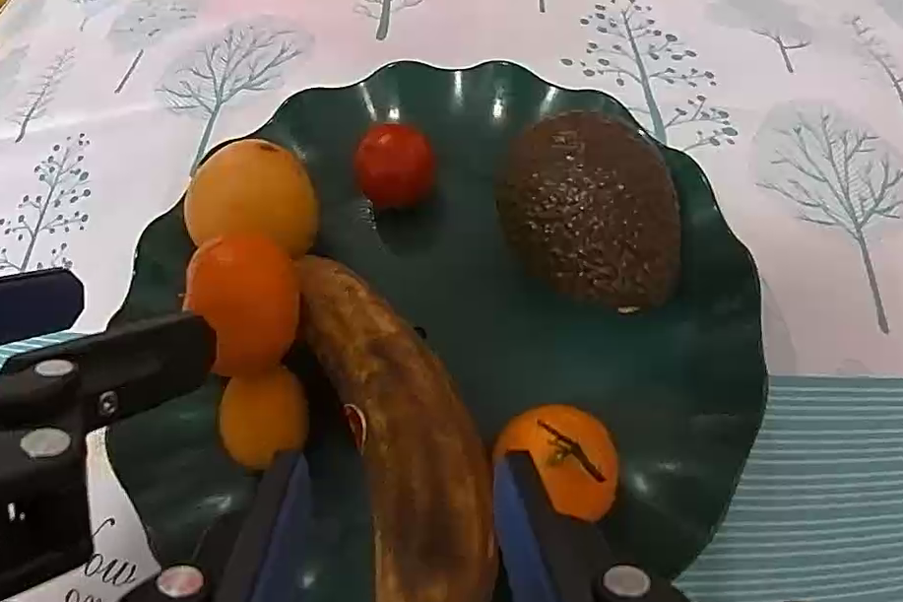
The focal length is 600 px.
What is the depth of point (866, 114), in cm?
23.5
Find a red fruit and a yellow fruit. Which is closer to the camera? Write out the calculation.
Red fruit: at (395, 163), depth ≈ 23.0 cm
Yellow fruit: at (252, 184), depth ≈ 20.8 cm
Comparison: 20.8 < 23.0
Closer: yellow fruit
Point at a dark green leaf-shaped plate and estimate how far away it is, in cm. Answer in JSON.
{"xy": [674, 380], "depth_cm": 18.6}
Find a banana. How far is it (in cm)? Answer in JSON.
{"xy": [427, 469], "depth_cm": 15.9}
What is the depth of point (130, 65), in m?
0.35
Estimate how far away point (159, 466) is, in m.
0.20
